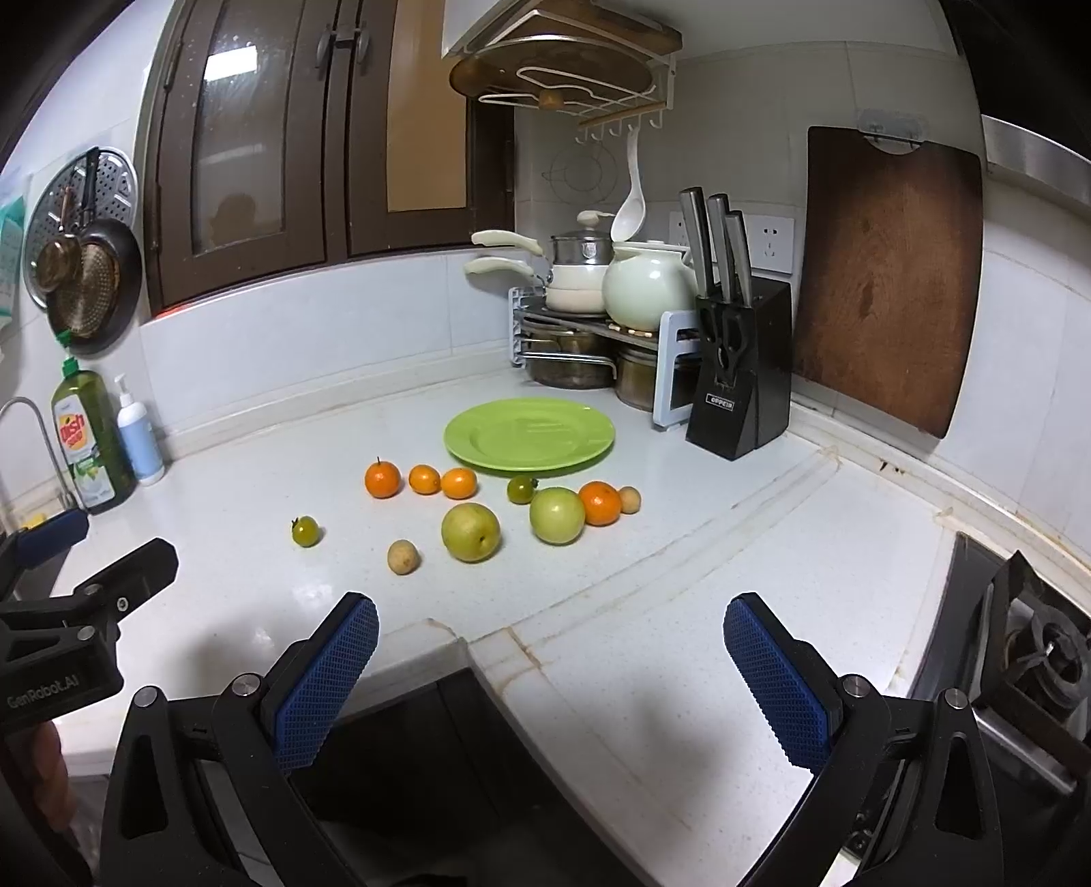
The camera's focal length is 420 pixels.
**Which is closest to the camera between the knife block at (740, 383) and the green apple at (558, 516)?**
the green apple

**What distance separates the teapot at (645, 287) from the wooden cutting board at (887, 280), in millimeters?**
Best guess: 336 millimeters.

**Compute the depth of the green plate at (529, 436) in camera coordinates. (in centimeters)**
That's 55.1 centimeters.

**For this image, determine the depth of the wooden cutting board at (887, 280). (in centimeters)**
The camera is 36.6 centimeters from the wooden cutting board at (887, 280).

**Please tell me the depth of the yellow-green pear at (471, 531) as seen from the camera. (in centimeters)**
32.6 centimeters or so.

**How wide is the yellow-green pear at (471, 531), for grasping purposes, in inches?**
Around 1.9 inches across.

